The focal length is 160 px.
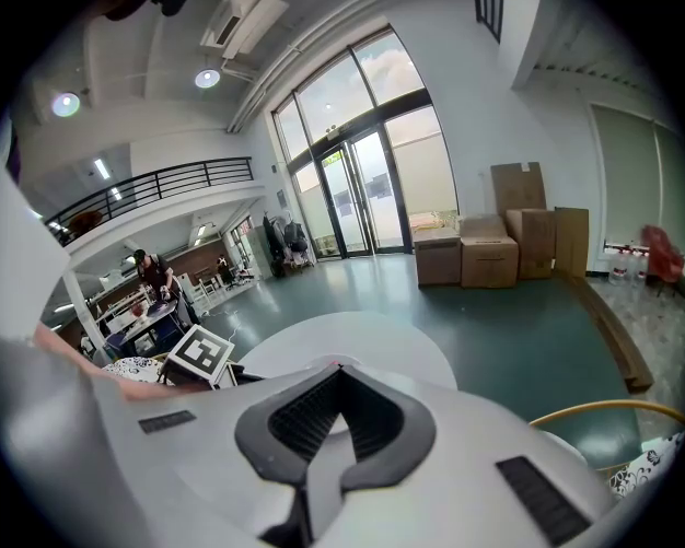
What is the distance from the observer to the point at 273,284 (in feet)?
11.651

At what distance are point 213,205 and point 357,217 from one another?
330.7 cm

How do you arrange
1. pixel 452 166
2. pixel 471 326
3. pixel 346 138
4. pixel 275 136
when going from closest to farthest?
pixel 471 326 < pixel 452 166 < pixel 346 138 < pixel 275 136

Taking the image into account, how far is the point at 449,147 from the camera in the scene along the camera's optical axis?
170.7 centimetres

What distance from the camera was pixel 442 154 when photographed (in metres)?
1.990

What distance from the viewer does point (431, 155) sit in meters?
2.091

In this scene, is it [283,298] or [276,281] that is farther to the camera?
[276,281]

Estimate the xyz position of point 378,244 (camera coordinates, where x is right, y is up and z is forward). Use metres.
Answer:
(0.719, 0.601, 3.294)

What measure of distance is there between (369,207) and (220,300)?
4236 mm

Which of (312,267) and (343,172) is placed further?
(312,267)

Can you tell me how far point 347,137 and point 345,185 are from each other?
36.70 inches

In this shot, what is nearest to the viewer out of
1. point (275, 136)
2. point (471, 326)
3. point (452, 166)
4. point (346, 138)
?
point (471, 326)

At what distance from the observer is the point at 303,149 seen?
330.4cm

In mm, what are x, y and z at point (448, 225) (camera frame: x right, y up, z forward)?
(1695, 792, 2367)

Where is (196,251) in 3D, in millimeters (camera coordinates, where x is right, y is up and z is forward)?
(-5878, 996, 5407)

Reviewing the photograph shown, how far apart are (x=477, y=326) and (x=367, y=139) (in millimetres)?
3276

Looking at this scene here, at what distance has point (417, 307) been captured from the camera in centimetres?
140.7

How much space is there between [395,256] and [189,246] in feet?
24.026

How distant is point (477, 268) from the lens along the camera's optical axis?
1.322 meters

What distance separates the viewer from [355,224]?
3.387m

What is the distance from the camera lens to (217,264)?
602.7 centimetres

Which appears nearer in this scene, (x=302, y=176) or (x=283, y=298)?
(x=283, y=298)

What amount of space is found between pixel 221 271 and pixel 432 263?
7011 mm
